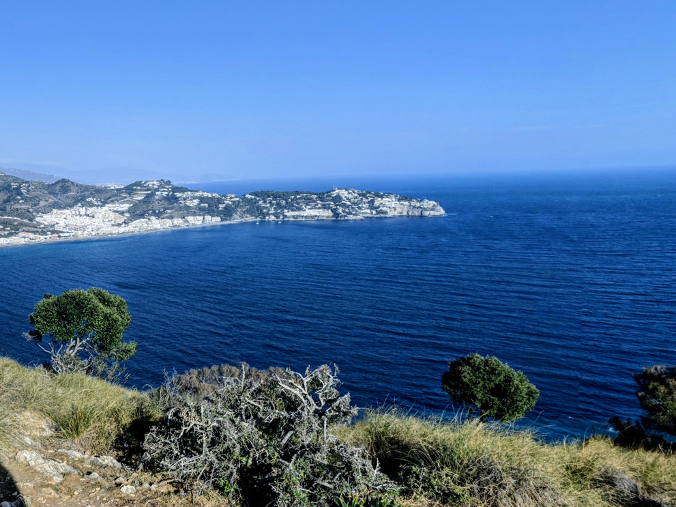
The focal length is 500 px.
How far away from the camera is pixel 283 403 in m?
5.50

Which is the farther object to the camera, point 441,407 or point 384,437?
point 441,407

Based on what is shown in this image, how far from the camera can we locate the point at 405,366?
36.6 meters

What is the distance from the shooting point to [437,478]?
17.7 feet

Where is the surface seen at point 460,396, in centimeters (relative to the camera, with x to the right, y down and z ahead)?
(544, 650, 2335)

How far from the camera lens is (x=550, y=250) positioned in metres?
77.4

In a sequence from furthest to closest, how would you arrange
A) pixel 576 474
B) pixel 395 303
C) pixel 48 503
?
pixel 395 303, pixel 576 474, pixel 48 503

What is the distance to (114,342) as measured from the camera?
2635 centimetres

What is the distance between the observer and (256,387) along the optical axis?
5.63m

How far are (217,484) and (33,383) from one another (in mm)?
4217

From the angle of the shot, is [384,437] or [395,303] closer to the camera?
[384,437]

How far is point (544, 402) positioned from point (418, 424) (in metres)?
27.2

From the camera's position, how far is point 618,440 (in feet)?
53.4

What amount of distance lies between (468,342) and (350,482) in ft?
124

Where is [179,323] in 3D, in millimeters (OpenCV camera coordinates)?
(-15453, 6827, 47576)

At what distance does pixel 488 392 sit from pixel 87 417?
19.6 meters

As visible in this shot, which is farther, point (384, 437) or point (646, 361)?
point (646, 361)

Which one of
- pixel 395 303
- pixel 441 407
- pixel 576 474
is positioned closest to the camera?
pixel 576 474

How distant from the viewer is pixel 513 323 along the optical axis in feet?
147

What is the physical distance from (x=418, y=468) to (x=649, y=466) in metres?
3.19

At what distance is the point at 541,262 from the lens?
6905 centimetres

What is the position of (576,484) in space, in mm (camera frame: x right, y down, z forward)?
(2579, 2539, 5728)

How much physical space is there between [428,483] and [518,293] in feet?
171
